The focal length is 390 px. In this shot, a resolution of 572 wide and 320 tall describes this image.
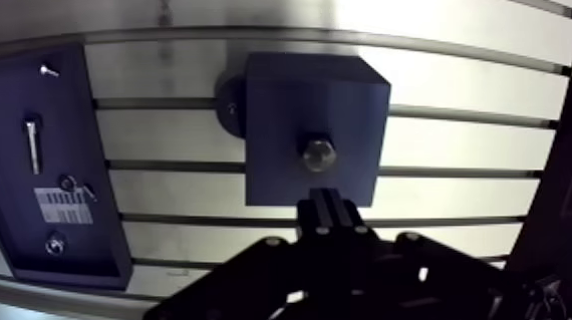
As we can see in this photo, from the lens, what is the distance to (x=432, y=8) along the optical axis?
238mm

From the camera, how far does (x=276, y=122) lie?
19.6 cm

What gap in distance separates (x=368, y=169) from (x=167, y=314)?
146 millimetres

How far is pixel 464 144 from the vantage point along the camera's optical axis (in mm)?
287

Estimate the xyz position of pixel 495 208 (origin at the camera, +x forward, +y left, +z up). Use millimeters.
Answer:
(318, -195, -43)

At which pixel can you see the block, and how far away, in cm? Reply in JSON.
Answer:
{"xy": [279, 94], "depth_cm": 19.0}

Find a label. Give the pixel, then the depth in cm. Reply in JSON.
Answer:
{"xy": [63, 207], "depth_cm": 28.5}

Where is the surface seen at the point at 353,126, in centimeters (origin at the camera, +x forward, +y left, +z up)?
(20.0, -3.5, 1.7)

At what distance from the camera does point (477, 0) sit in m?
0.235

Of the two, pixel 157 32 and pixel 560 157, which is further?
pixel 560 157

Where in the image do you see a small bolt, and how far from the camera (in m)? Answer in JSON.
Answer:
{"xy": [31, 144], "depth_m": 0.247}

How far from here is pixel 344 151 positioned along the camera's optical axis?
205 millimetres

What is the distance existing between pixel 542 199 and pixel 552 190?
7.0 centimetres

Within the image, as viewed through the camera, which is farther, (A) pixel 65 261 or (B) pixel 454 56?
(A) pixel 65 261

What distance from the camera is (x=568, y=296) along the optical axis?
1.901 meters

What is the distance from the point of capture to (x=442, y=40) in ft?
0.813

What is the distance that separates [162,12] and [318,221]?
0.172 meters

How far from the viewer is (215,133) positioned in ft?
0.894

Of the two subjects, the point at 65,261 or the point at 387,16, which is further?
the point at 65,261

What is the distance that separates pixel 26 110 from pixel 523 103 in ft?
1.298
